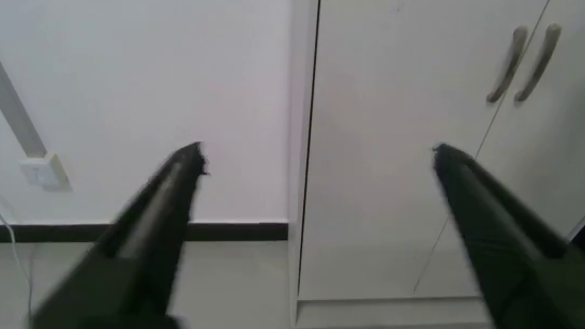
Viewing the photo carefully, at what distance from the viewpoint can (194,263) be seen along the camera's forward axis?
2.463ft

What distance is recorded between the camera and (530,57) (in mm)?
336

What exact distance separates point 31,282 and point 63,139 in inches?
12.79

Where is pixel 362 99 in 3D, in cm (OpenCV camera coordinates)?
(6.9, -6.5, 34.7)

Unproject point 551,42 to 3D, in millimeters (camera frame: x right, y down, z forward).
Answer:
(241, -114, 322)

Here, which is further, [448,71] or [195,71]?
[195,71]

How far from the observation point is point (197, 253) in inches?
30.20

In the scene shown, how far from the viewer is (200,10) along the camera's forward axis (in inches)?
19.66

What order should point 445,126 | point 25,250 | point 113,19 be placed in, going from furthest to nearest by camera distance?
point 25,250, point 113,19, point 445,126

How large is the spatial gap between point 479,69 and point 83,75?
1.819ft

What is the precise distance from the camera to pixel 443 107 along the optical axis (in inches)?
14.26

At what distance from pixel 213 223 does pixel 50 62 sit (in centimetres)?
41.6

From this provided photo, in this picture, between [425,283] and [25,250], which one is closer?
[425,283]

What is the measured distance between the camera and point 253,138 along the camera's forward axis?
2.084ft

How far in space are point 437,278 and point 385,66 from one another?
1.368 ft

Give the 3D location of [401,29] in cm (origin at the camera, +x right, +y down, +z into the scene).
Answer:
(9.5, -11.9, 30.6)

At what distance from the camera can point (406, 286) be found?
0.594 metres

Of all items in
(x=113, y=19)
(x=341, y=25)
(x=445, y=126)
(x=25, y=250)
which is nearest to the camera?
(x=341, y=25)

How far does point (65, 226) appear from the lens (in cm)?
73.4

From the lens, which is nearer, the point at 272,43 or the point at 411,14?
the point at 411,14

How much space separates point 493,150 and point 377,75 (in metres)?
0.184

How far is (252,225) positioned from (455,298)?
1.489 ft

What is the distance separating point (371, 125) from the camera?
0.368 meters
